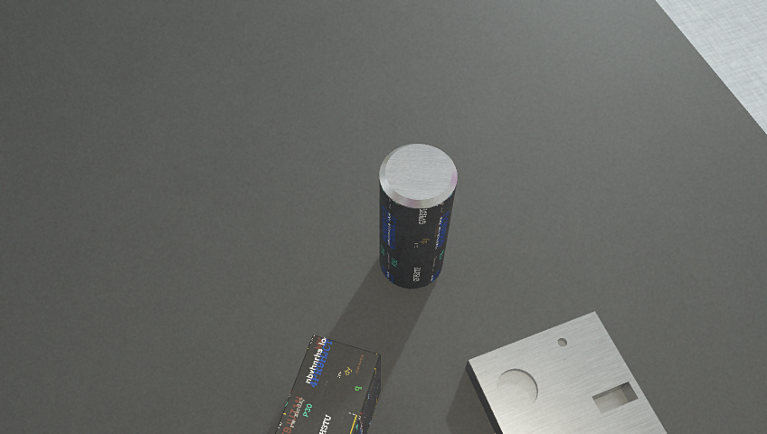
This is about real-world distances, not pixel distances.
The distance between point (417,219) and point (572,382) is 17.1 centimeters.
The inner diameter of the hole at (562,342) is 0.7 centimeters.
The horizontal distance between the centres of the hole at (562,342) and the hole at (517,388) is 5.2 centimeters.
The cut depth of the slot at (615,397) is 1.8 centimeters.
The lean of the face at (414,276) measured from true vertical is 0°.
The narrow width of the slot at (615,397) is 1.4 centimeters.
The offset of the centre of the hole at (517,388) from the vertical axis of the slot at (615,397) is 7.1 centimeters.
